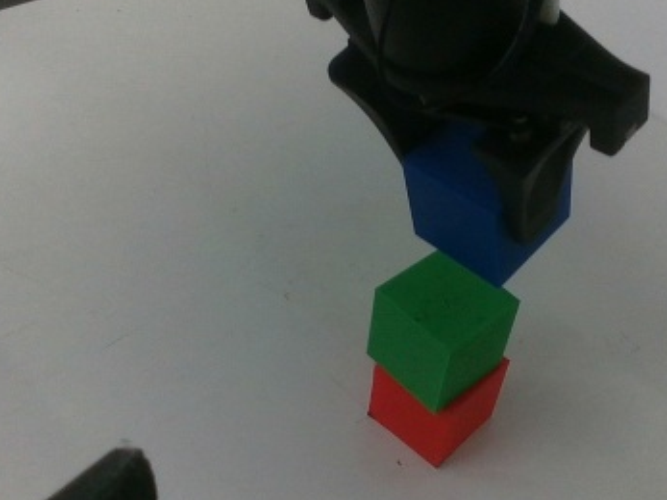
**Question:** Give me the depth of pixel 200,191. I need it in mm. Roughly is fine.
**Answer:** 585 millimetres

**Question:** Give me the depth of pixel 596,218. I need it in mm. Roughly is fine.
**Answer:** 612 millimetres

**Question:** Give me the depth of pixel 450,377. I need it in mm. Roughly is fine.
**Answer:** 396 millimetres

**Question:** Give me the depth of pixel 120,200. I need it in mm. Roughly is fine.
**Answer:** 572 millimetres

**Question:** Give me the depth of pixel 227,24. I need it in mm. Roughly is fine.
**Answer:** 735 millimetres

**Question:** Give me the depth of pixel 314,224. I need it in mm. Roughly is fine.
**Answer:** 574 millimetres

**Question:** Judge whether pixel 450,408 lies more than 200 millimetres away from the camera.
**Answer:** yep

**Question:** From pixel 120,200, how far is pixel 450,377 (mm)? Roughly is fine.
**Answer:** 276 millimetres

